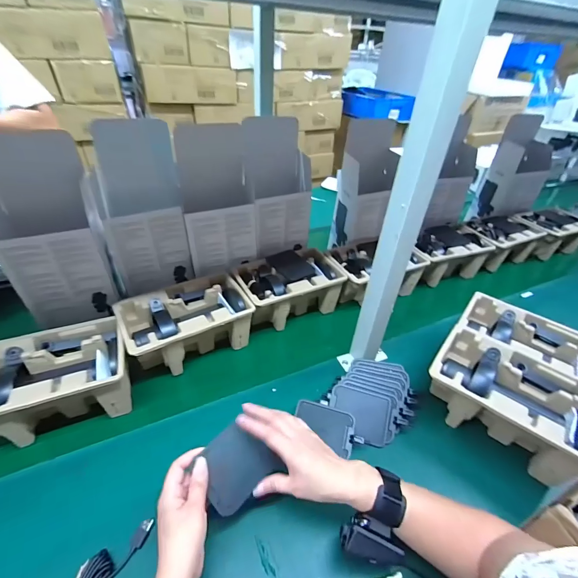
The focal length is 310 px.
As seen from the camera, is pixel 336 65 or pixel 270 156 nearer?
pixel 270 156

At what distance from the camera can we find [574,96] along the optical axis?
167.0cm

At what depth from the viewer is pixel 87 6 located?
4.266 feet

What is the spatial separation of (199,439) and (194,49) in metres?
1.812

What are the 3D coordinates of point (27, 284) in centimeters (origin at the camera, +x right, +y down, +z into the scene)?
(-46.9, -0.8, 56.1)

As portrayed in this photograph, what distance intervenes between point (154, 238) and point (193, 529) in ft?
1.704

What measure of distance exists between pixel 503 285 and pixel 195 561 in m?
1.053

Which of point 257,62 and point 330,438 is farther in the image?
point 257,62

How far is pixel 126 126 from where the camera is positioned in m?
0.656

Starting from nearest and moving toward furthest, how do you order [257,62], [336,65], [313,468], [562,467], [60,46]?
[313,468]
[562,467]
[257,62]
[60,46]
[336,65]

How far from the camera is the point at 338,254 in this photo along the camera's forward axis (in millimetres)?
759

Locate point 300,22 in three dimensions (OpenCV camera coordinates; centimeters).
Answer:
(6.2, -140.3, 165.0)

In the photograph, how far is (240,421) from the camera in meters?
0.410

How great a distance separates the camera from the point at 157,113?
1737mm

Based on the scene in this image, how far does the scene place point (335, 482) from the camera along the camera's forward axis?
1.214 ft

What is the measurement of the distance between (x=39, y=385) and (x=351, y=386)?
47.6cm

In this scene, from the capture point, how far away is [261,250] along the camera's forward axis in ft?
2.519

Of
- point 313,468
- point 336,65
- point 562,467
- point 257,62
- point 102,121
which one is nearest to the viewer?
point 313,468

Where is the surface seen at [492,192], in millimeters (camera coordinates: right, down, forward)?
(670, -318, 1031)

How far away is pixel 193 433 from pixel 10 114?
0.910 m

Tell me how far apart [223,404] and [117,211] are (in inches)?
19.58

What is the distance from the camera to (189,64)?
160.5cm

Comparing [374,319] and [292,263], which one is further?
[292,263]
